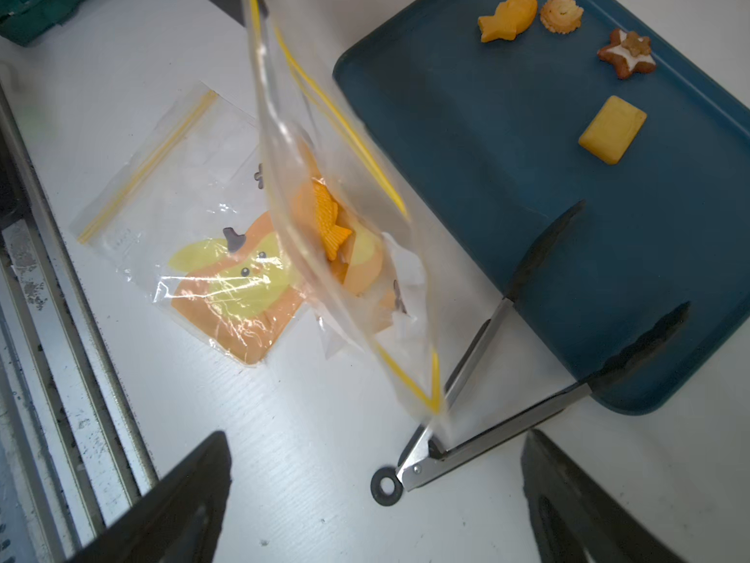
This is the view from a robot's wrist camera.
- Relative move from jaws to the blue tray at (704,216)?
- To touch the blue tray at (704,216), the robot must shift its gripper 27.7 centimetres to the right, 0.1 centimetres up and 20.1 centimetres forward.
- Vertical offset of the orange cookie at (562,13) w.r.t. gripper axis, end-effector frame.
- Looking through the wrist camera, the vertical separation between the gripper's forward line and the orange cookie at (562,13) is 15.1 centimetres up.
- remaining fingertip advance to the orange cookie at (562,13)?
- The orange cookie at (562,13) lies ahead of the gripper tips, along the gripper axis, by 32.5 centimetres.
